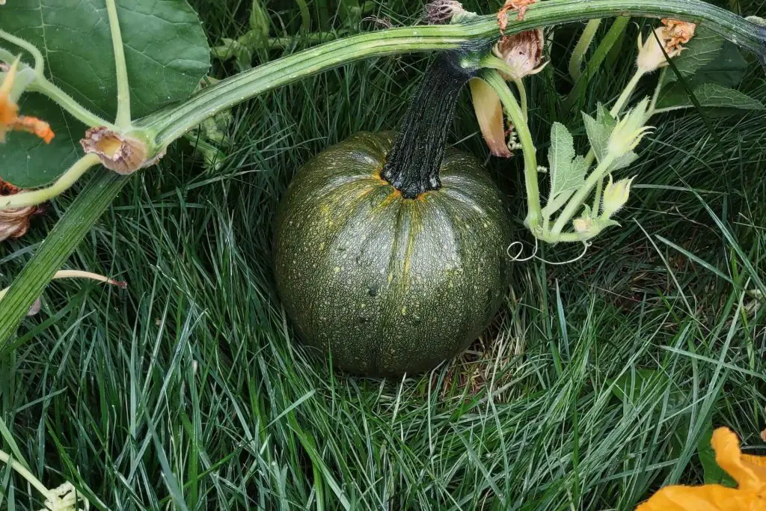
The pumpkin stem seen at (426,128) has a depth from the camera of 0.799 m.
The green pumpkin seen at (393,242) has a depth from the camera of 0.798 m.
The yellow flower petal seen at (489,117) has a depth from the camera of 0.820 m.
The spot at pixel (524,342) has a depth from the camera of 0.911 m.
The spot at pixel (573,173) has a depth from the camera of 0.758 m.
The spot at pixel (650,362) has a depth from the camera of 0.857 m.
